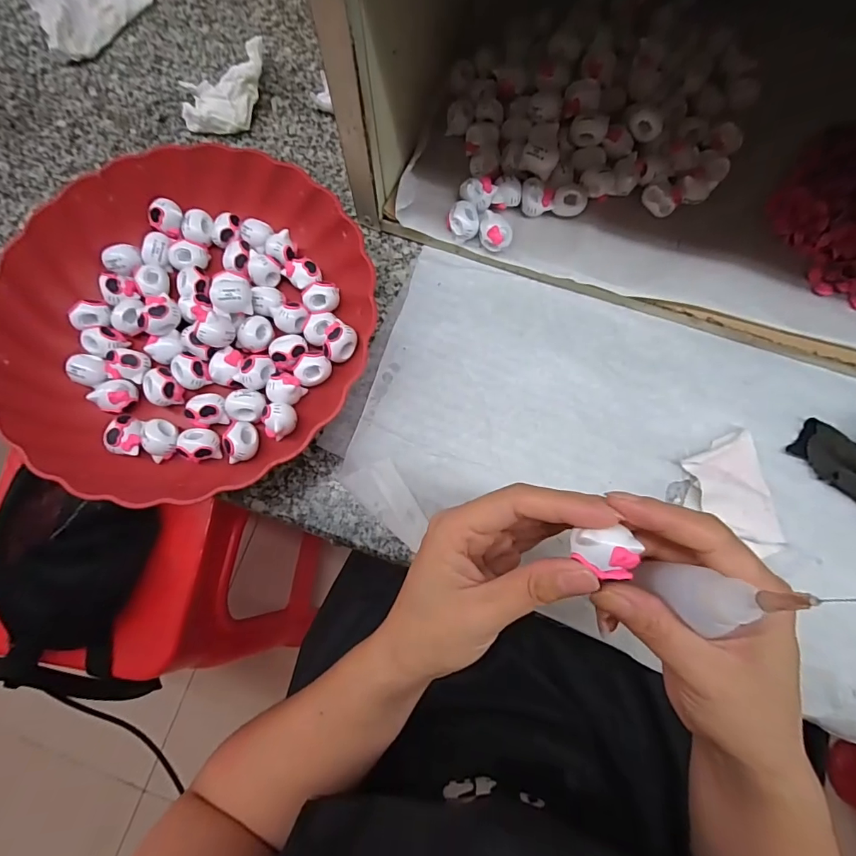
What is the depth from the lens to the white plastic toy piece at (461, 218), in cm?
31.9
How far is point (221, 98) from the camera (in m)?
0.34
